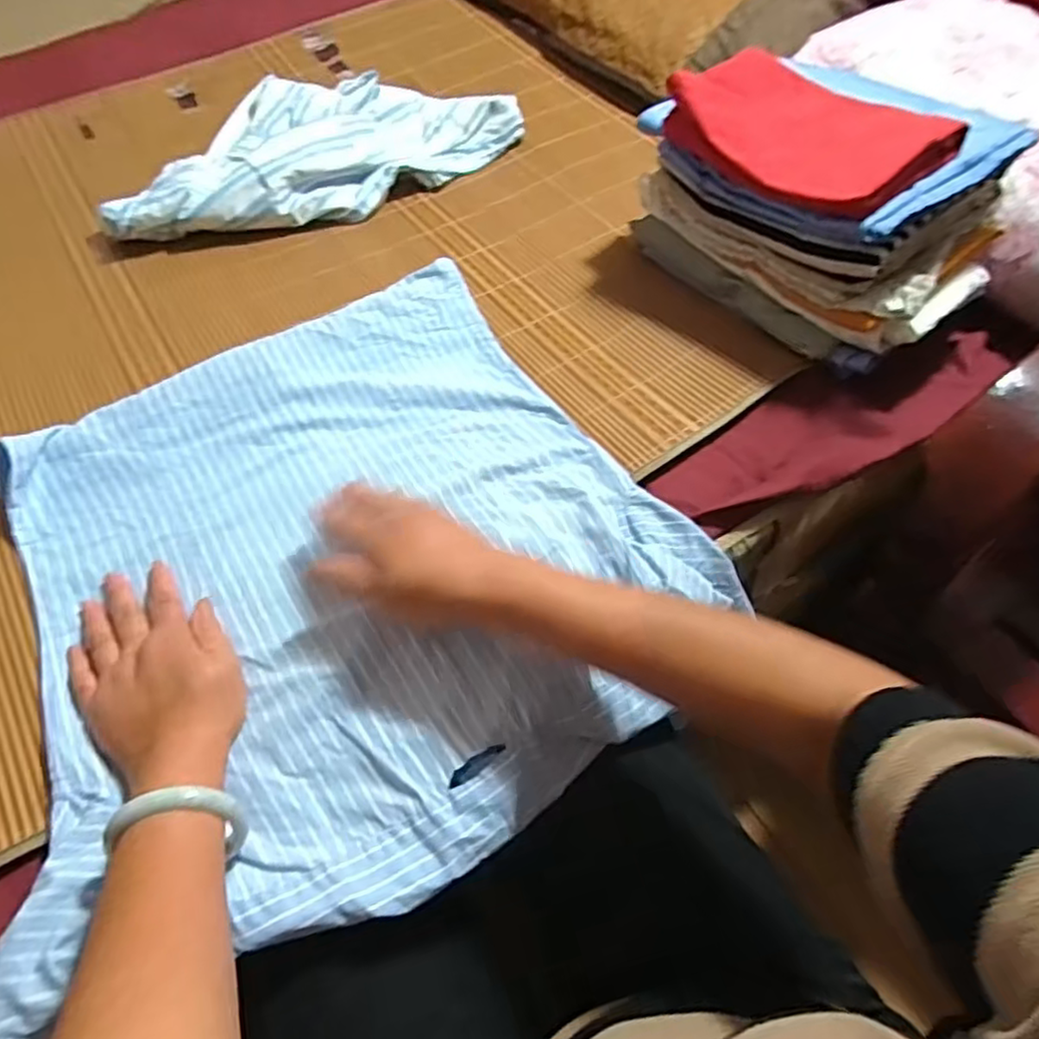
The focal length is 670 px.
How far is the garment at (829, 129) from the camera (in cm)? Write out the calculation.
Edges: (672, 73), (937, 169)
True size ≈ 25.6 cm
Size in the image = sqrt((937 - 672)^2 + (169 - 73)^2) = 282 px
Depth = focal length * true size / size in the image = 670 * 25.6 / 282 = 60.8 cm
